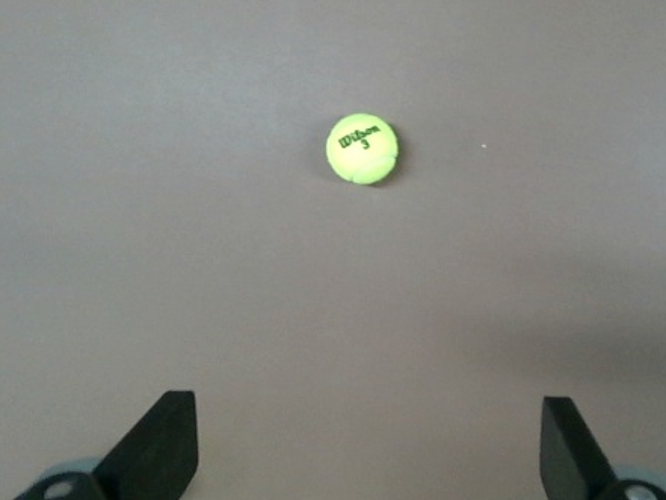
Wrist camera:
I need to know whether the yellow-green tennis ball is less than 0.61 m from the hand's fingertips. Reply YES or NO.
YES.
